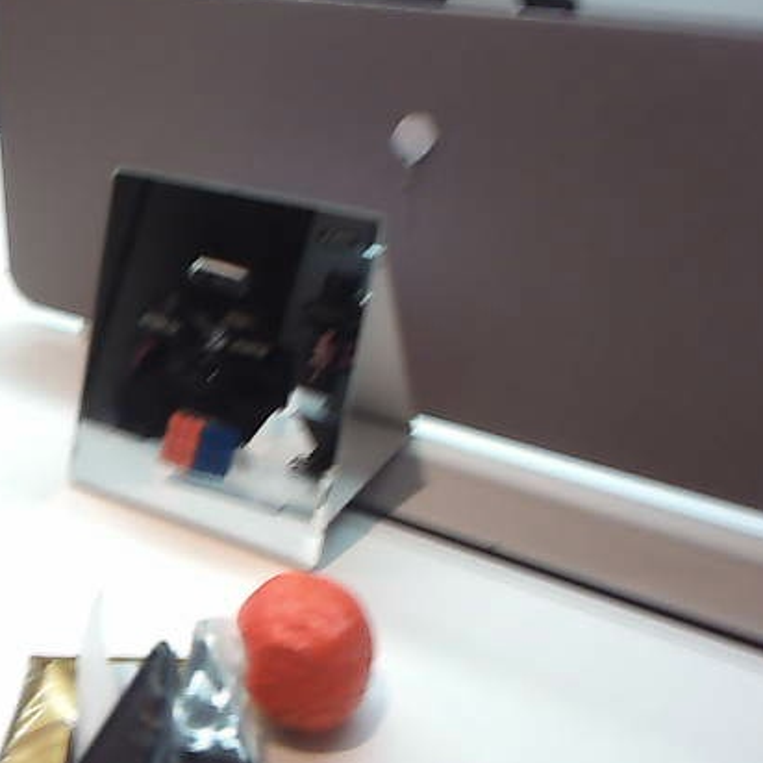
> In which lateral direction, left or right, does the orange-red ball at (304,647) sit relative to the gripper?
right
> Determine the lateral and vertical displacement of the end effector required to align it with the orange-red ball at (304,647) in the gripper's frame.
right: 2.4 cm and down: 25.0 cm
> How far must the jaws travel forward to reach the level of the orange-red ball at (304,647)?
19.6 cm
